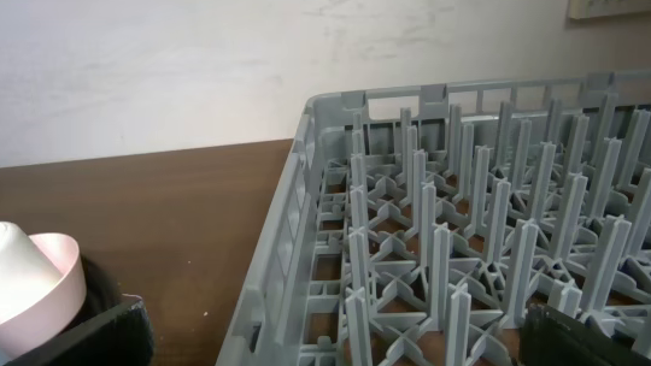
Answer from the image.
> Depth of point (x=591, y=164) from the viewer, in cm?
Looks like 42.1 cm.
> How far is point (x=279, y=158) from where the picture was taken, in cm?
Its depth is about 57.5 cm.
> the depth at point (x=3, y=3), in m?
The depth is 0.541 m.
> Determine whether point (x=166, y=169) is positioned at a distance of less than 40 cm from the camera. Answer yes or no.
No
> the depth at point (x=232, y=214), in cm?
I'd estimate 46.1 cm.
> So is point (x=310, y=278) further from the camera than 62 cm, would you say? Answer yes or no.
No
